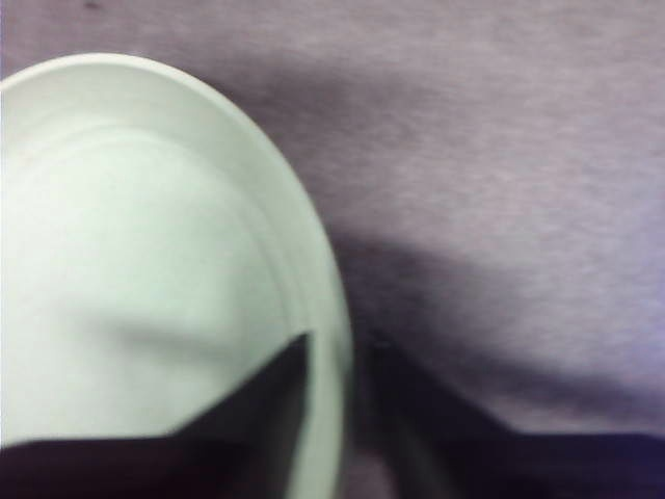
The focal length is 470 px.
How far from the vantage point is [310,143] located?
0.154 metres

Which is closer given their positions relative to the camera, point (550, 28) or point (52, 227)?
point (550, 28)

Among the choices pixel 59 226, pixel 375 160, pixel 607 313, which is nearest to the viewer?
pixel 607 313

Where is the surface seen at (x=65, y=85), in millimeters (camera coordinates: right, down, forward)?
(-89, -54, 154)

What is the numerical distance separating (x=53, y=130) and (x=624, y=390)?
195mm

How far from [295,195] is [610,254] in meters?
0.084

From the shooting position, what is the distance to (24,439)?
0.545ft

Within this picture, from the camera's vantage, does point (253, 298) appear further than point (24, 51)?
No

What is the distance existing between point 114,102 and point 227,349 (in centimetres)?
9.0

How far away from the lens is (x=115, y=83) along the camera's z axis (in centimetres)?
15.1

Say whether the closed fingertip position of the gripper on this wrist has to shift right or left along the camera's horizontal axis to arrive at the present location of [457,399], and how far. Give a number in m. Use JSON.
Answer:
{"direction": "right", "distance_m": 0.022}

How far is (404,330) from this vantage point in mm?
142

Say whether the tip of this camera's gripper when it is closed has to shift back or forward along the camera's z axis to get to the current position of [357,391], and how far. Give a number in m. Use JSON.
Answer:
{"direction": "forward", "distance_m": 0.019}

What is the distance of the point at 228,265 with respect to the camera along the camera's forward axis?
15.2 centimetres

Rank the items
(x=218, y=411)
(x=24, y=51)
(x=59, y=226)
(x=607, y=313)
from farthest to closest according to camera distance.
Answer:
(x=24, y=51) → (x=59, y=226) → (x=607, y=313) → (x=218, y=411)

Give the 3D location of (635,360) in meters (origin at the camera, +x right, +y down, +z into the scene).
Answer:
(0.075, 0.028, 0.121)

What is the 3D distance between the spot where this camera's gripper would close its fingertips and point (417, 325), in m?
0.029

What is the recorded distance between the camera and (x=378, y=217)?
0.145 m

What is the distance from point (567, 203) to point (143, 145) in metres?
0.135

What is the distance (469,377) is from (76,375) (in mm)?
133

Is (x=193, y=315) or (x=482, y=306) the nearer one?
(x=482, y=306)

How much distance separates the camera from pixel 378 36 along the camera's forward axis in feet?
0.483

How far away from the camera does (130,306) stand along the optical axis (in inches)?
6.41

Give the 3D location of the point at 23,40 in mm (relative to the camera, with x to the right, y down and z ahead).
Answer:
(-138, -92, 205)

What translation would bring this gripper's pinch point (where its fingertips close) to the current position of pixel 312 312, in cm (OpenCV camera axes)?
(-0.9, -1.2, 0.9)

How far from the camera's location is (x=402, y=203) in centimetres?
14.3

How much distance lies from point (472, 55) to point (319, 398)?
0.105 m
